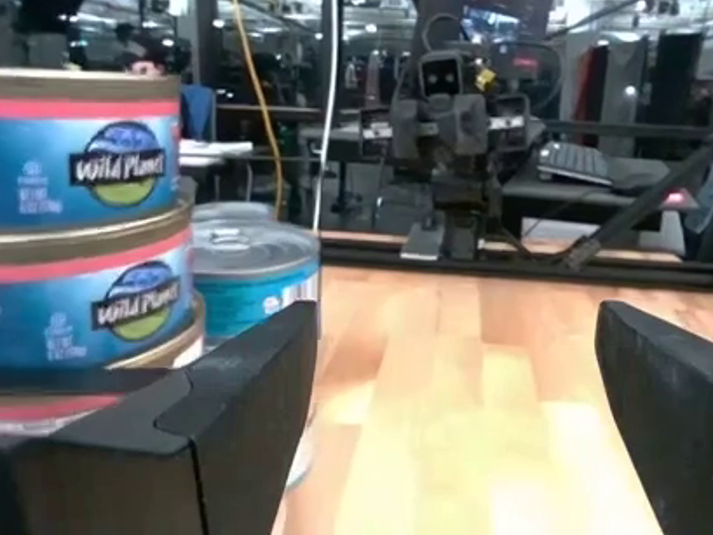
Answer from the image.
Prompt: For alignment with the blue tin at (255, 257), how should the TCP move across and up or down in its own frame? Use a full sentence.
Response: The alignment correction needed for the blue tin at (255, 257) in the tool frame is 8.4 centimetres to the left and 5.1 centimetres down.

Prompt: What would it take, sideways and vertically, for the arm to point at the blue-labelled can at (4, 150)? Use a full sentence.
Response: To line the gripper up with the blue-labelled can at (4, 150), it should move 11.1 centimetres to the left and 2.5 centimetres up.

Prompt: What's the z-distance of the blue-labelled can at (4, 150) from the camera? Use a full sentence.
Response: Judging by eye, the blue-labelled can at (4, 150) is 14.0 centimetres from the camera.

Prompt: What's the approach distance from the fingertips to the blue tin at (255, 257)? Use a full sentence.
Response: The along-axis distance from the fingertips to the blue tin at (255, 257) works out to 15.2 centimetres.

